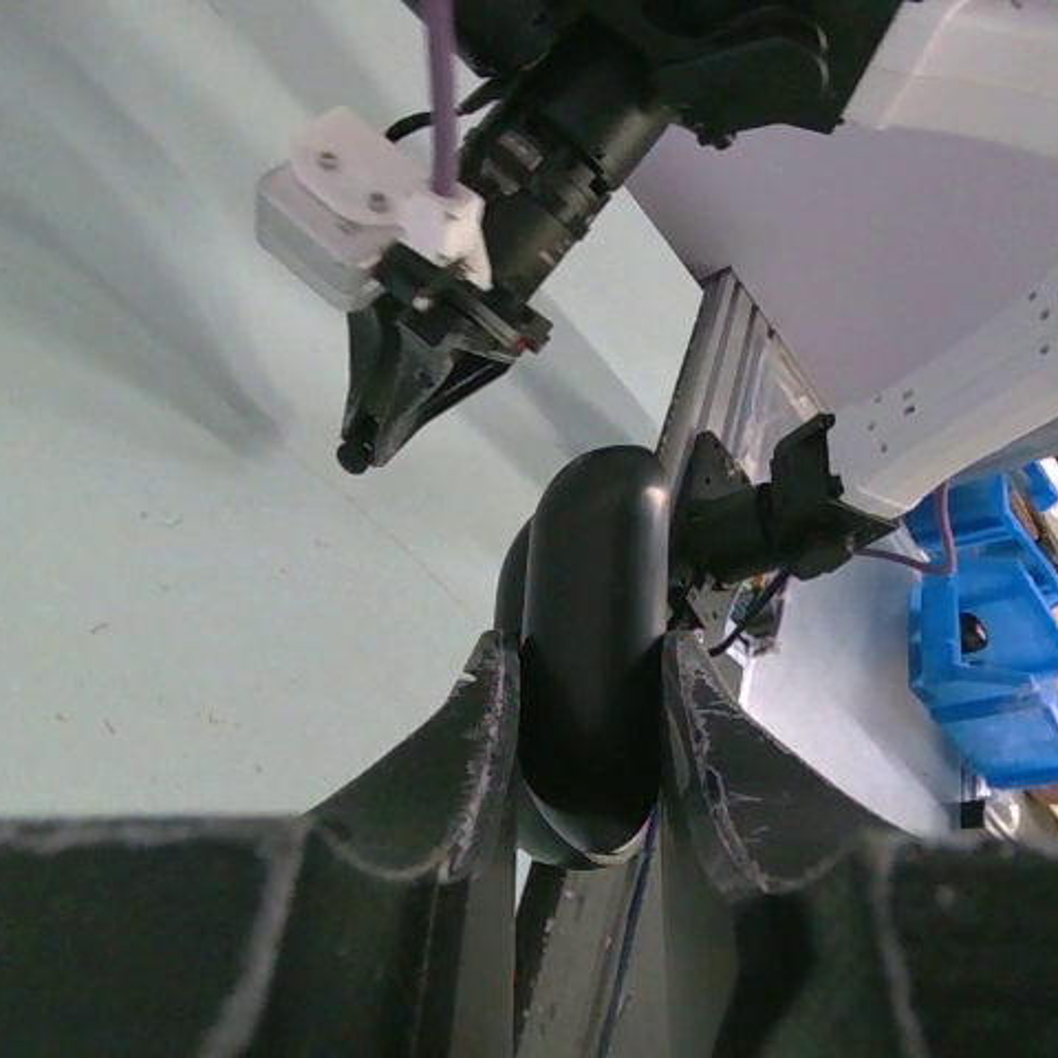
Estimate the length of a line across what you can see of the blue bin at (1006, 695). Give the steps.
Real size ~ 30.9 cm
Edge pixels: (951, 496), (1029, 785)
Size in the image = sqrt((1029 - 951)**2 + (785 - 496)**2) = 299 px
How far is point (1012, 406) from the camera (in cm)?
49.0
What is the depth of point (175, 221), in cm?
43.3
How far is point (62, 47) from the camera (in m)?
0.413
